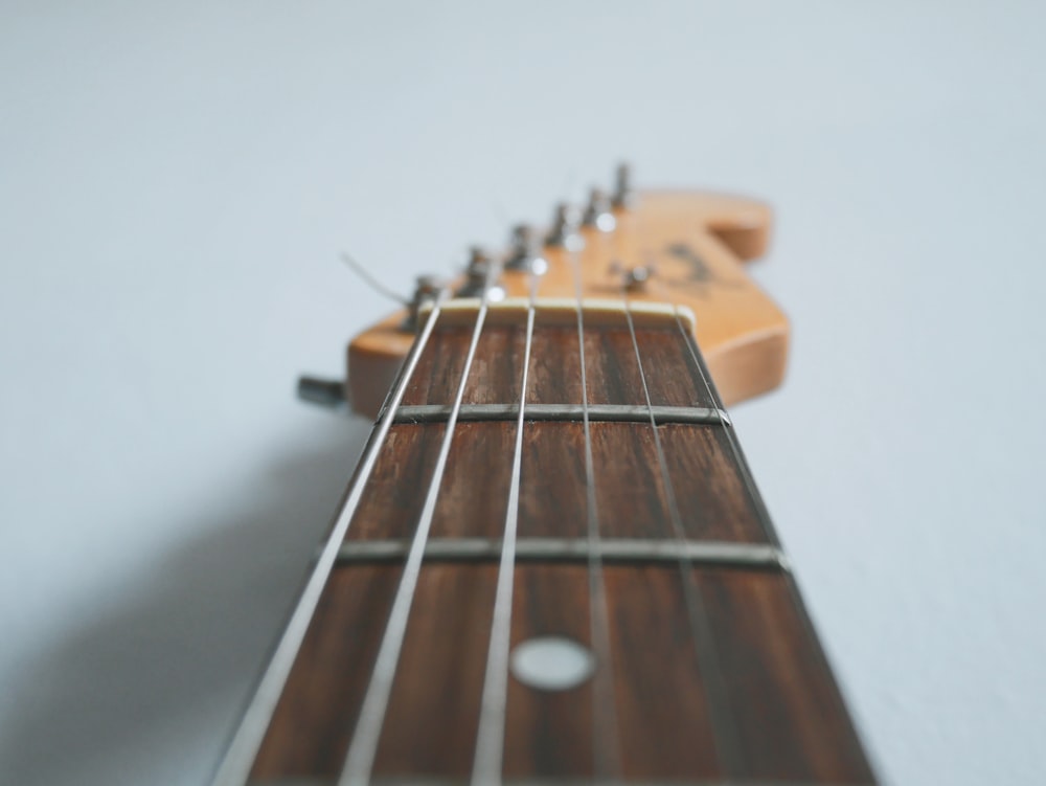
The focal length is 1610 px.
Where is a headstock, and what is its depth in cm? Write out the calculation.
Location: (622, 268)
Opposite edges: (349, 343), (764, 249)
Apparent size = √((764 - 349)² + (343 - 249)²) = 426 px
True size ≈ 7.0 cm
Depth = focal length · true size / apparent size = 1610 · 7.0 / 426 = 26.5 cm
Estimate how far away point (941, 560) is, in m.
0.238
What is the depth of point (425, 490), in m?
0.158
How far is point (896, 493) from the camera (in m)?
0.258
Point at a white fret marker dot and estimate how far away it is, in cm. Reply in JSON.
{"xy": [551, 664], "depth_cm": 13.1}
